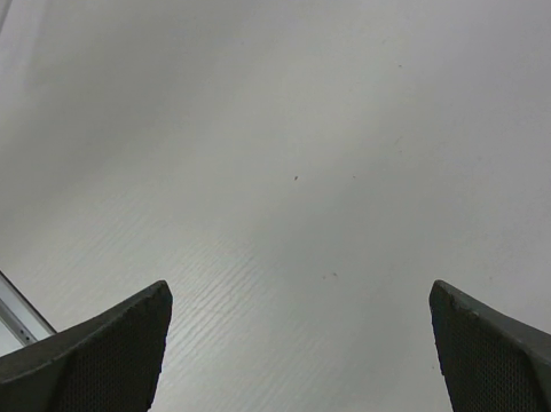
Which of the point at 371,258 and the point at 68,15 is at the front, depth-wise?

The point at 371,258

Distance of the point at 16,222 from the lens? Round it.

14 inches

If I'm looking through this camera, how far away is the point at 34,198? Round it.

15 inches

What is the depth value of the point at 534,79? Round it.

14 inches

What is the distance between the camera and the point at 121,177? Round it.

15 inches

